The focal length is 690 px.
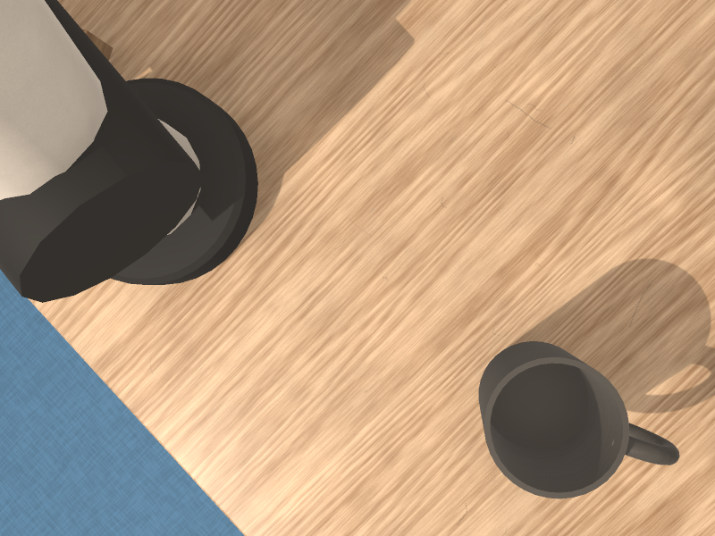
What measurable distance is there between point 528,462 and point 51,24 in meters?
0.322

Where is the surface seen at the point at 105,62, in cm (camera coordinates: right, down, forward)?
(-12.0, -9.8, 33.0)

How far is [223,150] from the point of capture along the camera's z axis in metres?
0.430

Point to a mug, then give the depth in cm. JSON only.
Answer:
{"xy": [559, 422], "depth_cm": 42.7}

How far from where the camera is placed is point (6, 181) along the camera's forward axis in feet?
0.877

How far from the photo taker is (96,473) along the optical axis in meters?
1.455

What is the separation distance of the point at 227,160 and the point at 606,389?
0.257 m

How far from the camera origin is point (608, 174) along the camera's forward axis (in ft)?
1.411

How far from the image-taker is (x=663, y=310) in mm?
424

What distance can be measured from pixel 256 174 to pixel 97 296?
5.54 inches

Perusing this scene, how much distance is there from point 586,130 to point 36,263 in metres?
0.325

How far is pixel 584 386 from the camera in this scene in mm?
426

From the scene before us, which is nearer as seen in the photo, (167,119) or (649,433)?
(649,433)

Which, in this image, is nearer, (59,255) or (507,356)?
(59,255)

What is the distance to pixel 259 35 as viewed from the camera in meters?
0.464

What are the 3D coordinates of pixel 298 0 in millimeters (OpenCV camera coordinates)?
(-39, -179, 461)

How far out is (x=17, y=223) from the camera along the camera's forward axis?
11.26 inches

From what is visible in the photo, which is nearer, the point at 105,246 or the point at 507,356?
the point at 105,246
